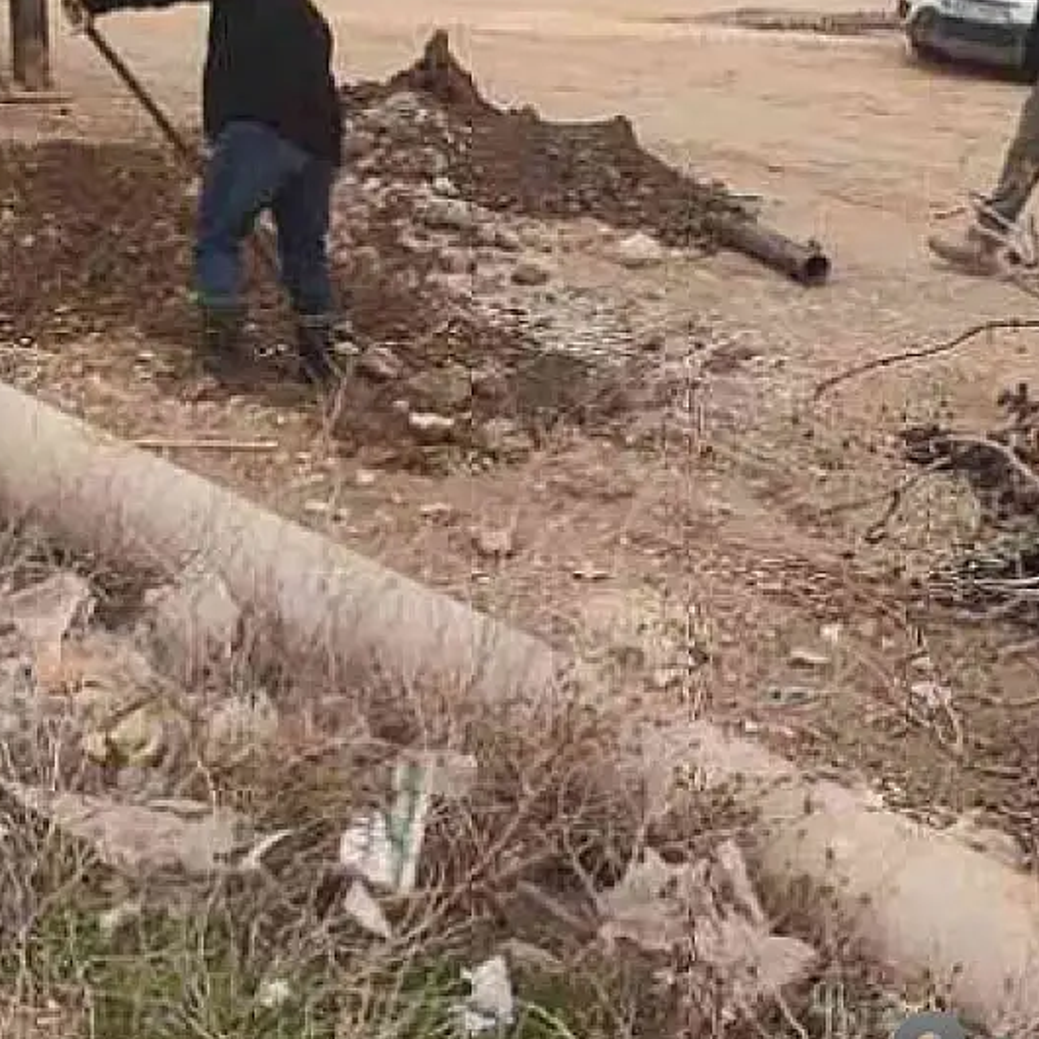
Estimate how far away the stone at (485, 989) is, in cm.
320.3
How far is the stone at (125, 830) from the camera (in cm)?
341.2
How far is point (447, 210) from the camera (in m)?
8.055
